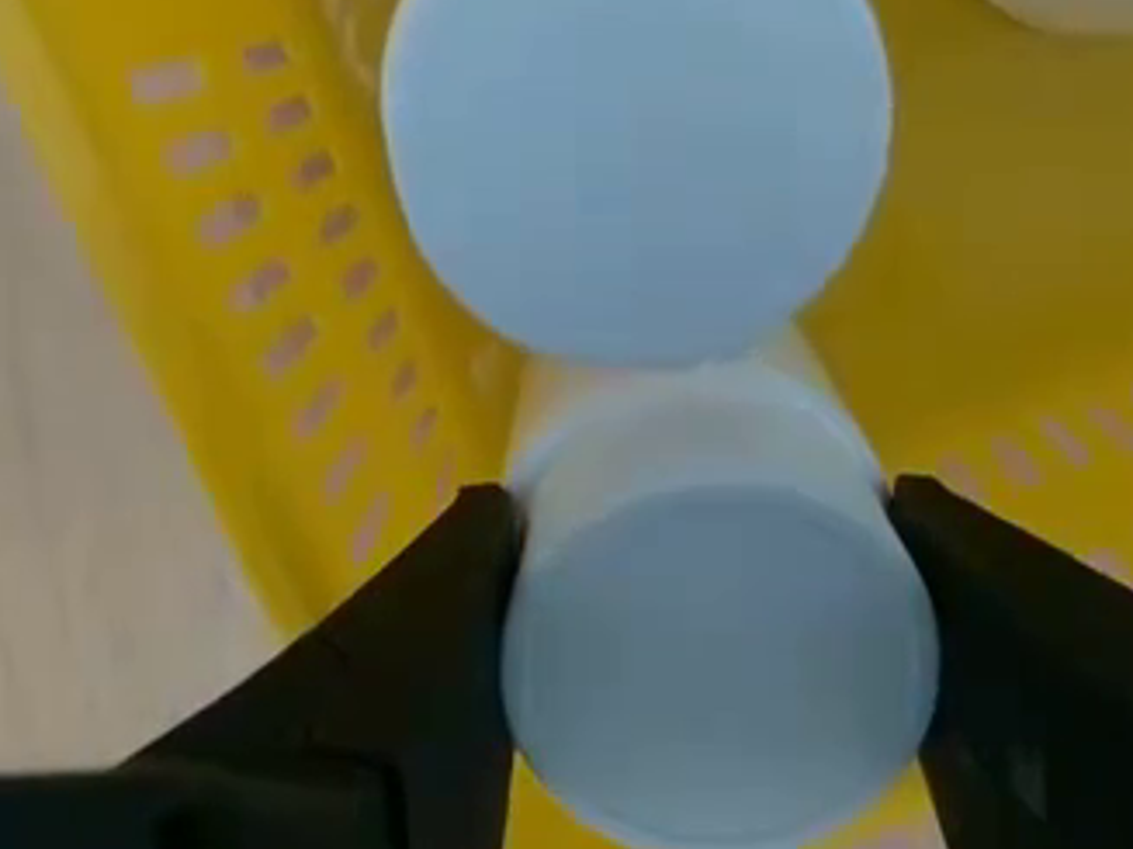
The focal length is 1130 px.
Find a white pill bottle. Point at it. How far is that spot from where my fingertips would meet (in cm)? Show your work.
Where the fingertips would meet: pixel (688, 520), depth ≈ 11.0 cm
White pill bottle: pixel (718, 642), depth ≈ 8.4 cm
Ahead = object depth - fingertip depth = 8.4 - 11.0 = -2.6 cm
Right of the fingertips ≈ 0.0 cm
Down from the fingertips ≈ 0.5 cm
Total distance = √(ahead² + right² + down²) = √((-2.6)² + 0.0² + 0.5²) = 2.6 cm
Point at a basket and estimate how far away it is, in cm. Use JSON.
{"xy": [992, 209], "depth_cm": 15.3}
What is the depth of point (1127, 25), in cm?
12.2
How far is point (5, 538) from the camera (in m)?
0.158
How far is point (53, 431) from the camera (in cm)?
15.5
